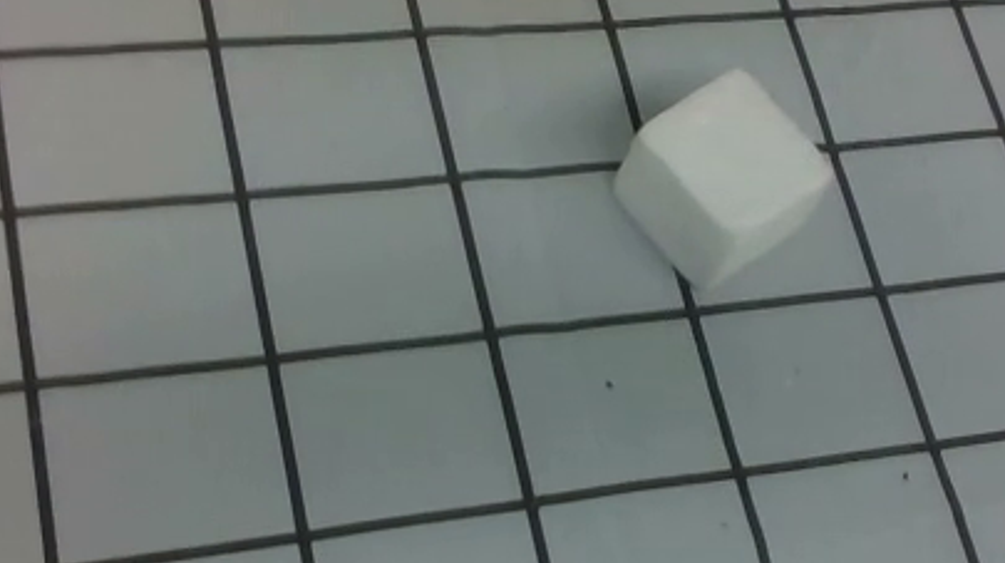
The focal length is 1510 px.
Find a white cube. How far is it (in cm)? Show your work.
Location: (725, 177)
Edge pixels: (650, 238), (787, 120)
Apparent span = √((787 - 650)² + (238 - 120)²) = 181 px
Real span ≈ 4.3 cm
Distance = focal length · real span / apparent span = 1510 · 4.3 / 181 = 35.9 cm
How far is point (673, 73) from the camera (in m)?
0.40
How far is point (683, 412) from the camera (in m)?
0.36
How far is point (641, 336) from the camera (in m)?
0.37
